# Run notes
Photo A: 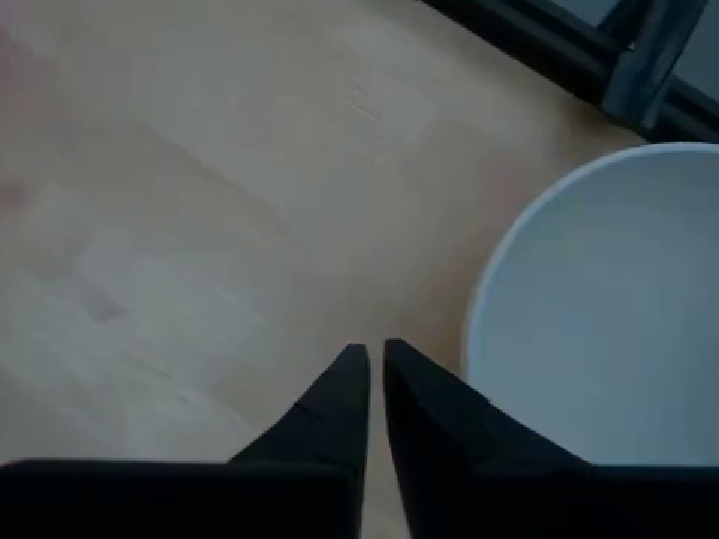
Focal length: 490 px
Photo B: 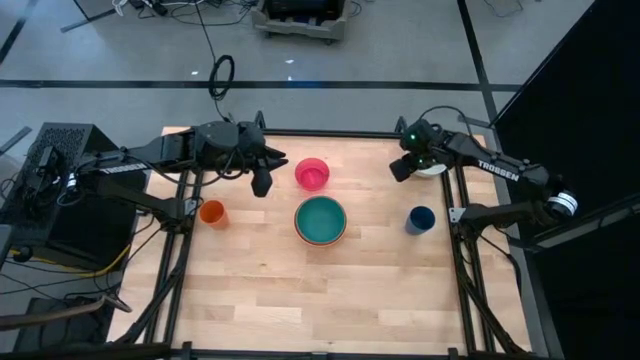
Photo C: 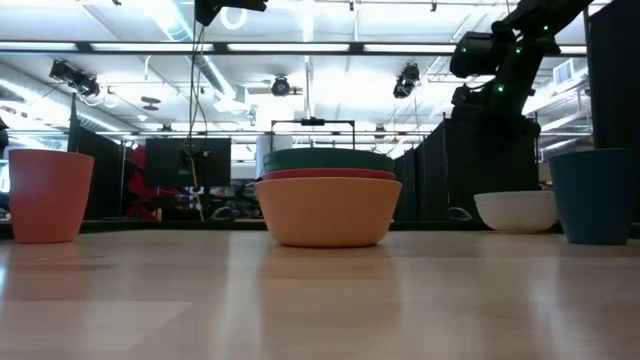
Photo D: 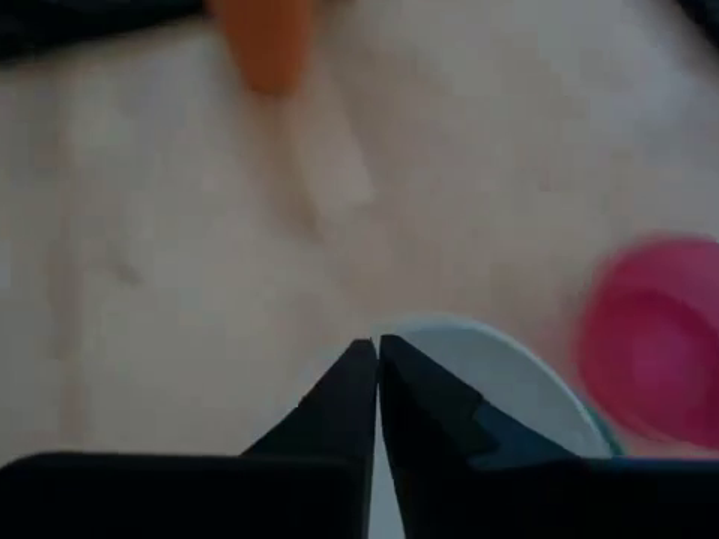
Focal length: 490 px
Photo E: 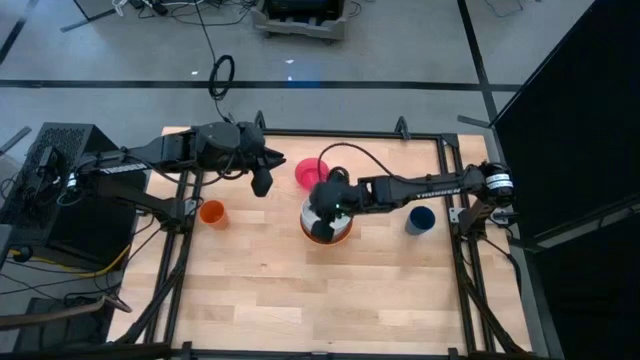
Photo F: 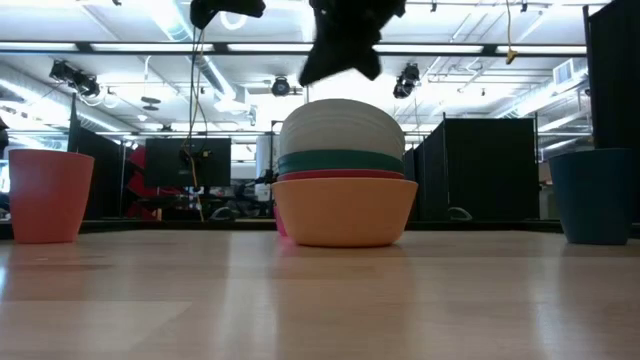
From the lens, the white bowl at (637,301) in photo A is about 21.7 cm away.
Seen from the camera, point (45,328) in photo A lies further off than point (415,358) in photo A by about 12.0 cm.
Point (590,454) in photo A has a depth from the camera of 22.2 cm.
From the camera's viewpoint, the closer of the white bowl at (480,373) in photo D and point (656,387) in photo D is the white bowl at (480,373) in photo D.
